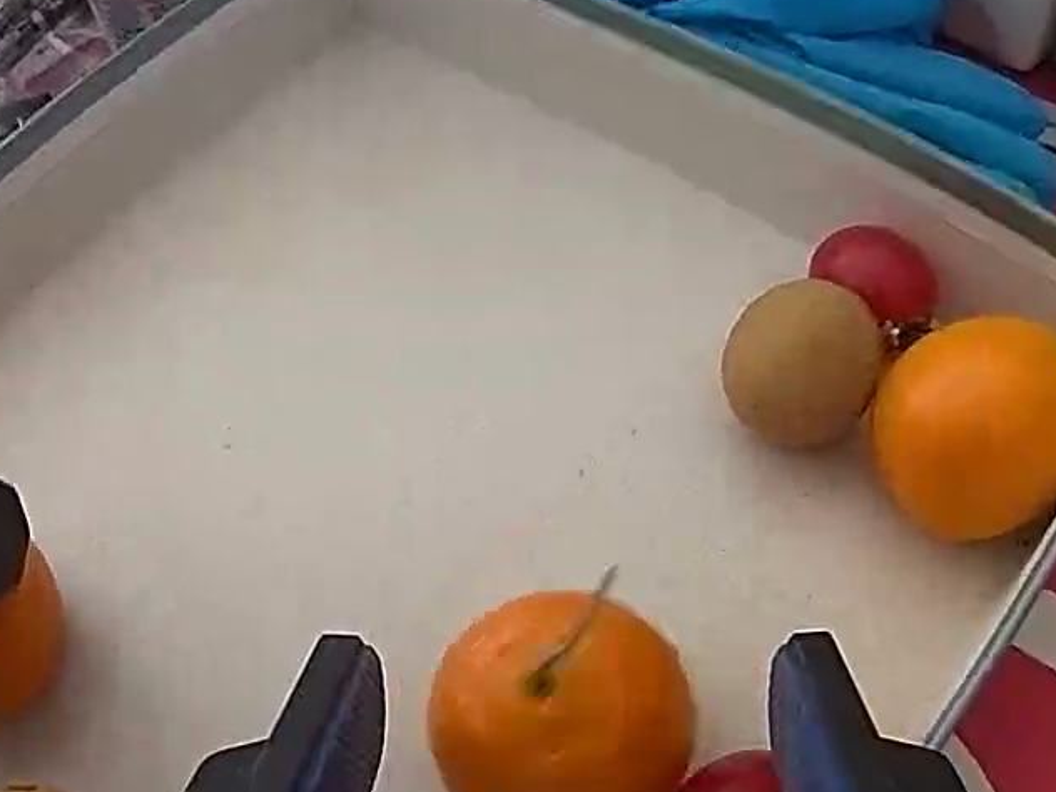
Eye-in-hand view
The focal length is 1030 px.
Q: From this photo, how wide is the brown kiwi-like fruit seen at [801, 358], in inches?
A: 0.9 in
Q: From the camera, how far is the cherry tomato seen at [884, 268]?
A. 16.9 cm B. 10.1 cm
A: A.
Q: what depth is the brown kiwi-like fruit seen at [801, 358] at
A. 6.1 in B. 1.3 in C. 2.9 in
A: A.
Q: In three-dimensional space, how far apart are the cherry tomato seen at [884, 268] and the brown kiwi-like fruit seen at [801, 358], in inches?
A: 1.1 in
